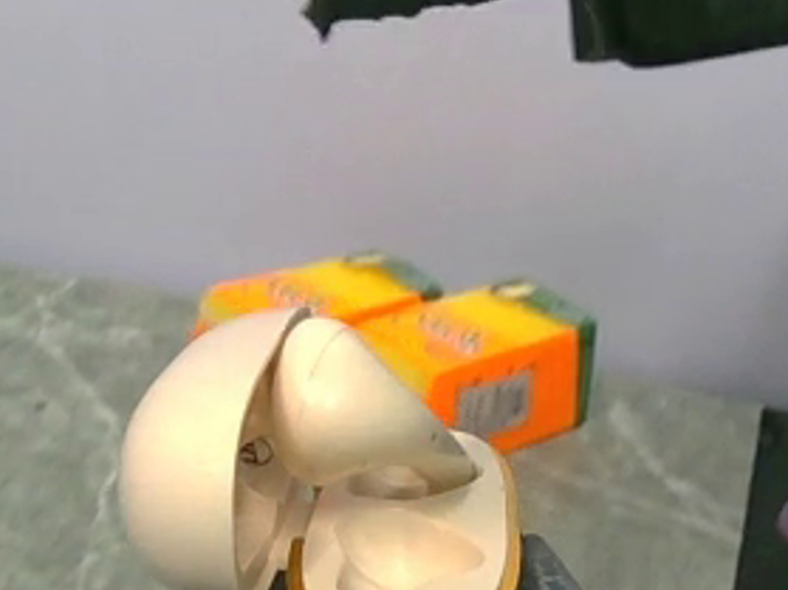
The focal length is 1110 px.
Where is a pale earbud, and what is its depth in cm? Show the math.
Pixel: (348, 419)
Edges: (303, 480), (402, 384)
Span in pixels = √((402 − 303)² + (480 − 384)²) = 138 px
Real span ≈ 1.4 cm
Depth = focal length × real span / span in pixels = 1110 × 1.4 / 138 = 11.3 cm
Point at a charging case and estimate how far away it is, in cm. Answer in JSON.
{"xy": [399, 568], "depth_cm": 11.1}
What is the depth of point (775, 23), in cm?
7.5
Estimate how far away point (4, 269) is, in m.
0.798
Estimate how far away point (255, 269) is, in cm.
80.2
